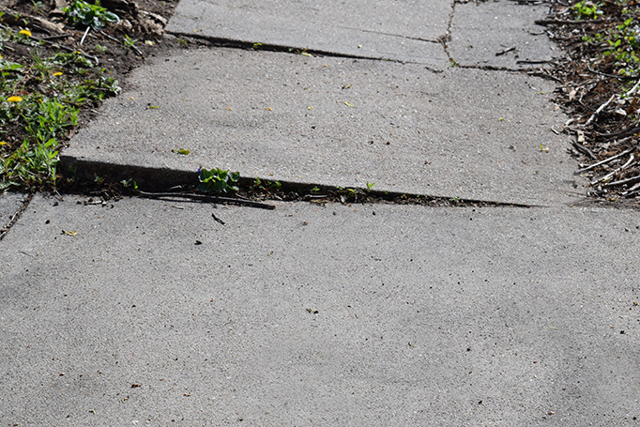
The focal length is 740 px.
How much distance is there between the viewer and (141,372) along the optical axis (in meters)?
2.42

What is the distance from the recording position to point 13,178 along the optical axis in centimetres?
331

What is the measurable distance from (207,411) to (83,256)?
0.97 metres

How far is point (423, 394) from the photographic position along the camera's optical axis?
240cm

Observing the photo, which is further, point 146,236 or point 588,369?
point 146,236

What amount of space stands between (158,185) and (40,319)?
3.15 ft

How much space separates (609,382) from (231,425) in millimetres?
1231

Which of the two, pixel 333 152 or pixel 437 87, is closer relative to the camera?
pixel 333 152

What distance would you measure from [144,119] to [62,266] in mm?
1109

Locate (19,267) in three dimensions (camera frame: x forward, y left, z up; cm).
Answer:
(283, 117, -21)

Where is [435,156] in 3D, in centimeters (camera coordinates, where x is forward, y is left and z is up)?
(369, -57, 28)

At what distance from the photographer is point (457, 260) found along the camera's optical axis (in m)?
3.02

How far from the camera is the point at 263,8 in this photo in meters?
5.15

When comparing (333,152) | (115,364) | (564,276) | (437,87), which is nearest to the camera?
(115,364)

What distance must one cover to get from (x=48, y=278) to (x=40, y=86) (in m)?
1.46

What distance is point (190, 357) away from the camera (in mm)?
2495

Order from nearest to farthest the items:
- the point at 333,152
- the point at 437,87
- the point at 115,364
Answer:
the point at 115,364
the point at 333,152
the point at 437,87

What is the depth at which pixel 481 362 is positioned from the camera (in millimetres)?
2532

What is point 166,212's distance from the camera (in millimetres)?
3220

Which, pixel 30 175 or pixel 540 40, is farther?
pixel 540 40

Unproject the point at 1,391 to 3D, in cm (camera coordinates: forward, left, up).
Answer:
(232, 101, -56)

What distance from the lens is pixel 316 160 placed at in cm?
355

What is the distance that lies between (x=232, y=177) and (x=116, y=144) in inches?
23.2
